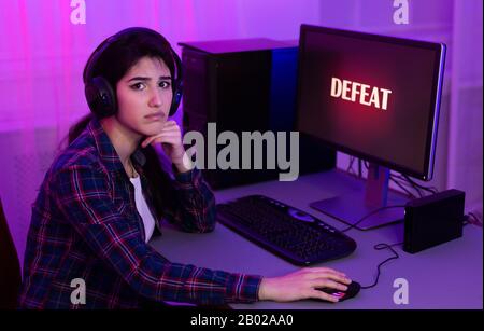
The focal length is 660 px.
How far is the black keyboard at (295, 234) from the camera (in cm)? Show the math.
Edges: (230, 201), (338, 259)
True span ≈ 29.9 cm
Span in pixels = √((338 - 230)² + (259 - 201)²) = 123 px
Distance from the camera = focal length · true span / span in pixels = 660 · 29.9 / 123 = 160.4 cm
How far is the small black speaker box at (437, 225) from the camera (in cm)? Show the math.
Edges: (403, 249), (464, 192)
True span ≈ 19.1 cm
Span in pixels = √((464 - 403)² + (249 - 192)²) = 83 px
Distance from the camera = focal length · true span / span in pixels = 660 · 19.1 / 83 = 151.9 cm
